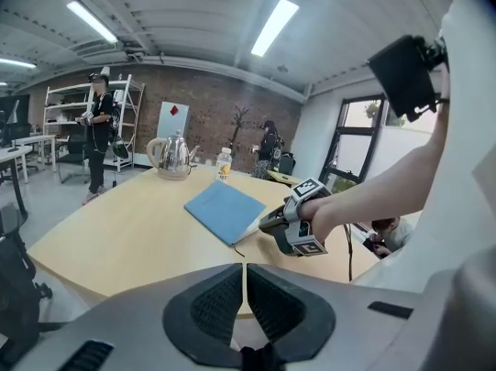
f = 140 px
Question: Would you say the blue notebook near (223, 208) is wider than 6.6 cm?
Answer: yes

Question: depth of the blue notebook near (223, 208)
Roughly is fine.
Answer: approx. 38 cm

